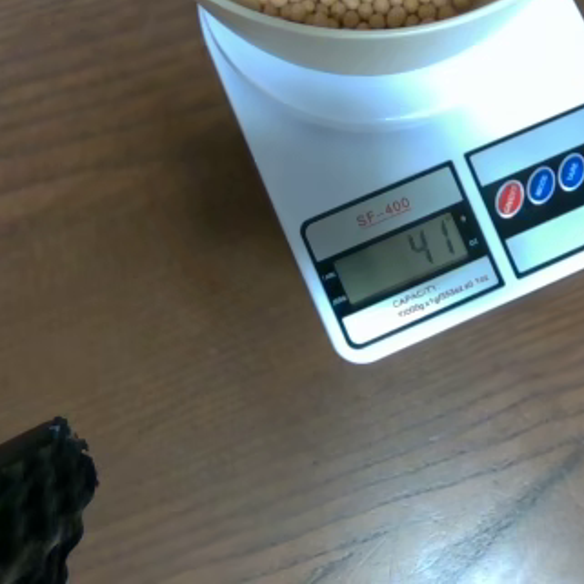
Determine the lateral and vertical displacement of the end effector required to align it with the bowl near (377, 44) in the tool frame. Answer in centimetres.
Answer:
Go 0.1 cm right and 5.2 cm up.
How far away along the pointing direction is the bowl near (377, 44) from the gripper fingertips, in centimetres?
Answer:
I'd say 10.8 cm.
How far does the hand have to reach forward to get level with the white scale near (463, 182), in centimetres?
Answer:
16.1 cm more.
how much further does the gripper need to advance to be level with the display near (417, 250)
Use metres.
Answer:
0.147 m.
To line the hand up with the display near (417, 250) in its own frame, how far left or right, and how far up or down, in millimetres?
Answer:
It's 17 mm right and 31 mm down.
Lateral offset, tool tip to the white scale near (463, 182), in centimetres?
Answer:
It's 3.6 cm right.
